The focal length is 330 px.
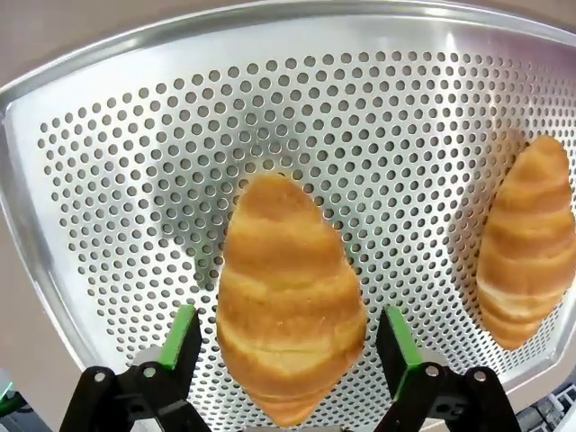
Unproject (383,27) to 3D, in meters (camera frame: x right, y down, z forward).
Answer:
(0.042, -0.088, 0.124)

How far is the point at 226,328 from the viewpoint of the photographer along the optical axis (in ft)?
0.42

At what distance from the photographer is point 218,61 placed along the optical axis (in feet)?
0.41

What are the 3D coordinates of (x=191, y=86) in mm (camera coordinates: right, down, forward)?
(-41, -58, 126)

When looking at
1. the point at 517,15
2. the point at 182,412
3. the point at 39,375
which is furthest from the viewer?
the point at 39,375

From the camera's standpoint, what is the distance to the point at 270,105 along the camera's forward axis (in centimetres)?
13.3

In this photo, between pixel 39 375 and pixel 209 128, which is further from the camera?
pixel 39 375

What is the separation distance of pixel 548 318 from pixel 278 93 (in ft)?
0.94

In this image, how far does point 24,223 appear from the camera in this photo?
0.13 metres

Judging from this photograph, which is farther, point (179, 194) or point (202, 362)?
point (202, 362)

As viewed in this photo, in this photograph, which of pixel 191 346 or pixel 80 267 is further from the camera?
pixel 80 267

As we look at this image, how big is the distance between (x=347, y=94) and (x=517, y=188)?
10.3 cm

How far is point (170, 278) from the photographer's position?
157 millimetres

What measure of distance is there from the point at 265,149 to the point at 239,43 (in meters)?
0.05

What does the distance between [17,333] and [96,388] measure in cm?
16.5

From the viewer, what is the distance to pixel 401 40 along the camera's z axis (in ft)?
0.42

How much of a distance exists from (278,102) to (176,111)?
0.04 meters

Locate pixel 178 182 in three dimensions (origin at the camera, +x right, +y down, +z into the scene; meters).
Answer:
(-0.050, -0.018, 0.141)

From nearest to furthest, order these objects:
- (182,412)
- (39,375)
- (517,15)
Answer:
(182,412) → (517,15) → (39,375)

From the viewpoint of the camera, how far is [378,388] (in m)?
0.21

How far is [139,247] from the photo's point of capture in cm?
14.9

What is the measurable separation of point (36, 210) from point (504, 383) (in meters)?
0.39

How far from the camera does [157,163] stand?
0.445 ft
